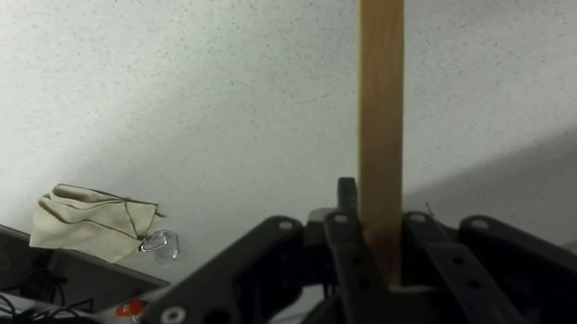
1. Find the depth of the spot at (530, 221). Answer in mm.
440 millimetres
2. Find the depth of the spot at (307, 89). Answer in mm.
369 millimetres
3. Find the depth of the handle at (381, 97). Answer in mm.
115 millimetres
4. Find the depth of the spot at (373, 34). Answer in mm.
110 millimetres
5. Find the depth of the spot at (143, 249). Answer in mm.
629 millimetres
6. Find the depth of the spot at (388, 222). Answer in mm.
124 millimetres
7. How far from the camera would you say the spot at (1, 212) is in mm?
557 millimetres
